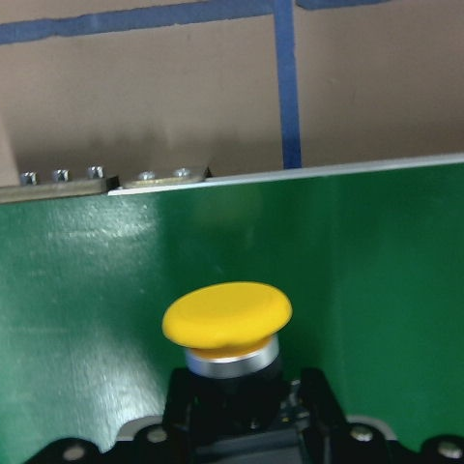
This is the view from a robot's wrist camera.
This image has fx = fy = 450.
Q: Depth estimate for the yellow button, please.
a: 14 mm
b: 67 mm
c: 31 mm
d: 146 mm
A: d
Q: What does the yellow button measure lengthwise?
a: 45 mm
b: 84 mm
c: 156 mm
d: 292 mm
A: a
